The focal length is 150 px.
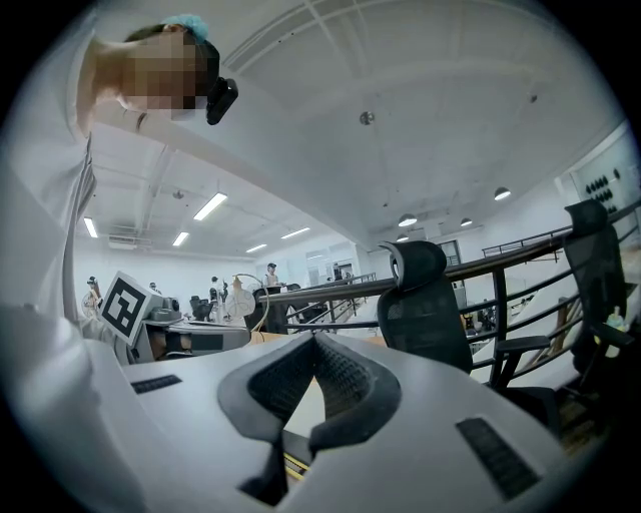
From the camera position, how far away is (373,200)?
157.31 inches

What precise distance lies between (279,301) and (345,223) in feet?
8.811

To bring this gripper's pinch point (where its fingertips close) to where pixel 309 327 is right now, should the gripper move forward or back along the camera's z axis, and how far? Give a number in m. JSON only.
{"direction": "forward", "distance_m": 0.867}

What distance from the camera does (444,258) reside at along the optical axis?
0.486 metres

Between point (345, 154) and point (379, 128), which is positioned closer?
point (379, 128)

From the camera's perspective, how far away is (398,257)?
14.15 inches

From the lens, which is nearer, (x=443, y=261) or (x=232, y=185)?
(x=443, y=261)

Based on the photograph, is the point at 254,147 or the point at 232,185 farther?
the point at 232,185

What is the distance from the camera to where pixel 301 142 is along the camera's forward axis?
200.7cm

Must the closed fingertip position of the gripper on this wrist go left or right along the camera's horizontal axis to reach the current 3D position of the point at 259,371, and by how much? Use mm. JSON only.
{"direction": "left", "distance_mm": 21}

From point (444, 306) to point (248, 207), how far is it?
3905mm

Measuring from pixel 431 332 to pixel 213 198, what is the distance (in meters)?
2.922

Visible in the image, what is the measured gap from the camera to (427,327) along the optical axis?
0.361 meters

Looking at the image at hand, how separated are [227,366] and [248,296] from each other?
0.634 metres

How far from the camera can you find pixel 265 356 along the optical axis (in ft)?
0.239

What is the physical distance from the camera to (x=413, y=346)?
31.6 cm

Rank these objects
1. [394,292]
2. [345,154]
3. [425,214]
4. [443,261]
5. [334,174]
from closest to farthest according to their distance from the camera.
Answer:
[394,292], [443,261], [345,154], [334,174], [425,214]

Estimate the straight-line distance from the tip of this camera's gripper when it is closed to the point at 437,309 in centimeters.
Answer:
51.8

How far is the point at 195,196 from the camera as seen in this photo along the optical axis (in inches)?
99.09

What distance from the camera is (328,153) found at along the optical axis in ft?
7.840

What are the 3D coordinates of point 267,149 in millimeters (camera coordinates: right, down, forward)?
(-547, -1196, 1402)

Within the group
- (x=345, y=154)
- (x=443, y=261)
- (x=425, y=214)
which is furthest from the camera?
(x=425, y=214)

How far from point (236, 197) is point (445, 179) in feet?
17.467

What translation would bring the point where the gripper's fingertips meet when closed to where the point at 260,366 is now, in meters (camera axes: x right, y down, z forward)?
(-0.022, 0.001, -0.043)

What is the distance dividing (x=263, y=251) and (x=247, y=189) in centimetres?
303.8

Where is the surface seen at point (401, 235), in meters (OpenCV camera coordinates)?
(3.158, -0.872, 5.282)

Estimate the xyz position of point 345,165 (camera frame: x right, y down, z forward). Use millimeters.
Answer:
(543, -1864, 2721)
